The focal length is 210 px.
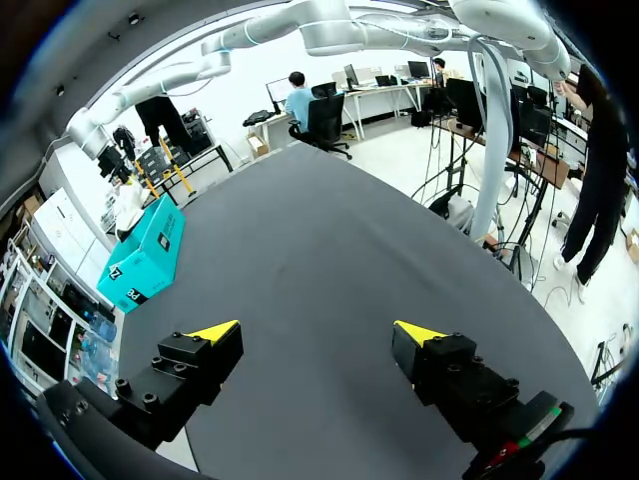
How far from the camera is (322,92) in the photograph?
69.87 inches

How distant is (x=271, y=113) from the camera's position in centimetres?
250.0

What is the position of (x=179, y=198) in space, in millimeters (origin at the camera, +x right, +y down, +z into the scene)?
(-2339, -785, 2946)

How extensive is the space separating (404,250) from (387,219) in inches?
3.92

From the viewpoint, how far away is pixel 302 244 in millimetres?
480

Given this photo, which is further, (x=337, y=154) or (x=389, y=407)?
(x=337, y=154)

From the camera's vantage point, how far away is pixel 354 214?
0.503 m

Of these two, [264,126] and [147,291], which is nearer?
[147,291]

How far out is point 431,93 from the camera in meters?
2.734

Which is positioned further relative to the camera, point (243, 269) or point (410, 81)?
point (410, 81)

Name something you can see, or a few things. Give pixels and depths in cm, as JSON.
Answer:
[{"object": "teal shoebox", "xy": [146, 255], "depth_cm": 43.7}]

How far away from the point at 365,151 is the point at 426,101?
207.3cm

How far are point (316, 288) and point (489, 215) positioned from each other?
2.572ft

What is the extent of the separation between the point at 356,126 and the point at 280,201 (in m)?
3.320

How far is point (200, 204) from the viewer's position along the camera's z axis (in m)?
0.873

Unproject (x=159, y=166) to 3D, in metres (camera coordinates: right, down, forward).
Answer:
(-2.156, -1.067, 2.122)

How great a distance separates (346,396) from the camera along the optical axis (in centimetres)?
23.8

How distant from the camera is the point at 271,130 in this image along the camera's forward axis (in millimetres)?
2797
